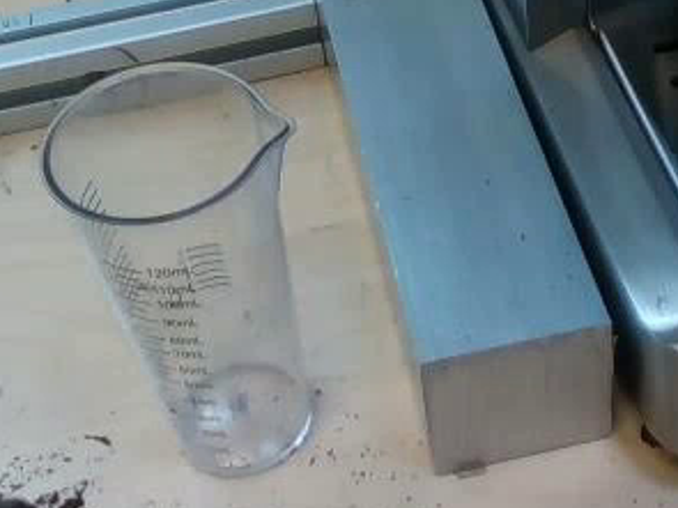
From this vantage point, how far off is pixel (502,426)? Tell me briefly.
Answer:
Close to 37.4 cm.
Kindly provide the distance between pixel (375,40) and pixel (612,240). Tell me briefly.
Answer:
~11.2 cm
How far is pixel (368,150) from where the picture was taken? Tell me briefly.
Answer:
About 40.5 cm.
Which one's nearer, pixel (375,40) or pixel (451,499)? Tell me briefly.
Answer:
pixel (451,499)
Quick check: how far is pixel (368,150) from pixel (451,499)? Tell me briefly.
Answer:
Approximately 10.3 cm.
